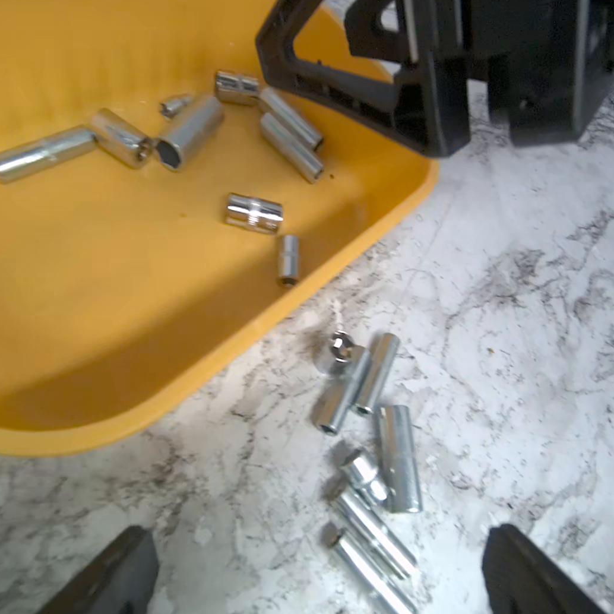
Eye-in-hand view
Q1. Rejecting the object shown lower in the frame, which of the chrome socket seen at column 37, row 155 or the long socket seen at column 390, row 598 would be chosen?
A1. the chrome socket

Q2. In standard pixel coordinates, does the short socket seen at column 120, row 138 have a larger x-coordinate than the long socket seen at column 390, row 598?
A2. no

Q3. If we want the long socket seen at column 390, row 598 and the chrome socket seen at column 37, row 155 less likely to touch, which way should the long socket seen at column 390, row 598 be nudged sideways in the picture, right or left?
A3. right

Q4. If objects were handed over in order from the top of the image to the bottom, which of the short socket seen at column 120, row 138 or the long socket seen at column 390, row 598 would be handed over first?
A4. the short socket

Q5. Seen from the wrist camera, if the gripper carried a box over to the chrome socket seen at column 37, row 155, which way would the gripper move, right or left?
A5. left

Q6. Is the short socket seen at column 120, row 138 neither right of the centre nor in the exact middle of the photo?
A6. yes

